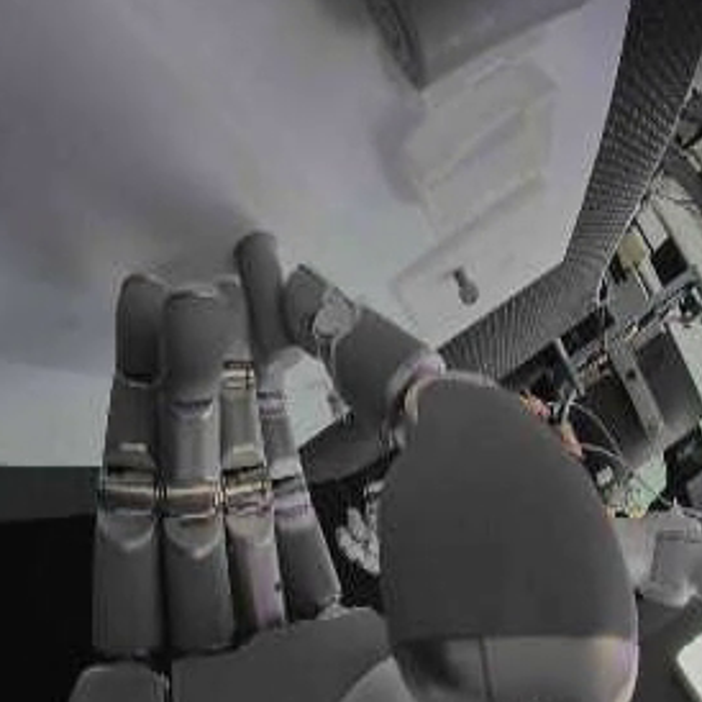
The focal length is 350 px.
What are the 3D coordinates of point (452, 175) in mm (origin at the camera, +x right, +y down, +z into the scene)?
(49, -69, 157)

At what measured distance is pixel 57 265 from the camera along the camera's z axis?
0.282 ft

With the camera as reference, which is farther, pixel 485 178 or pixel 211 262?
pixel 485 178

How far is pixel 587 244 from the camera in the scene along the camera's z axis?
0.32 metres

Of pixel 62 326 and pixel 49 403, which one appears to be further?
pixel 49 403

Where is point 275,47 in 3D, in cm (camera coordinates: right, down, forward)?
(-2.1, -7.0, 8.3)

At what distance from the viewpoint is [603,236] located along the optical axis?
0.33 m

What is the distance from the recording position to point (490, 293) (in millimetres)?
295

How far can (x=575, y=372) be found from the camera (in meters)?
1.06

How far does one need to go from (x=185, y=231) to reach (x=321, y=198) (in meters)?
0.06

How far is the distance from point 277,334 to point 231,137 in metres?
0.05

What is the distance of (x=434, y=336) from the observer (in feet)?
1.04

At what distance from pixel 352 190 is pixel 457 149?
4.9 centimetres

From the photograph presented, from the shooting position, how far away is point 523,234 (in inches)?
9.15

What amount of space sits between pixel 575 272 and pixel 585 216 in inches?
5.18

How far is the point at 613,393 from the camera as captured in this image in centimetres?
107.2

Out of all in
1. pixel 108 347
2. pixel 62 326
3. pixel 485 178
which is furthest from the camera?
pixel 485 178

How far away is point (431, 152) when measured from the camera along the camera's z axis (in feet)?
0.46

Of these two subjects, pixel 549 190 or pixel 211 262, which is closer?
pixel 211 262

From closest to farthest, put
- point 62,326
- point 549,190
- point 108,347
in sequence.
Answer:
point 62,326, point 108,347, point 549,190

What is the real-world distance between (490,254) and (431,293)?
1.94 inches

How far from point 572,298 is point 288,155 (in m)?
0.51

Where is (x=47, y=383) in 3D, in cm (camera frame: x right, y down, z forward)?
(-14.1, 0.7, 12.1)
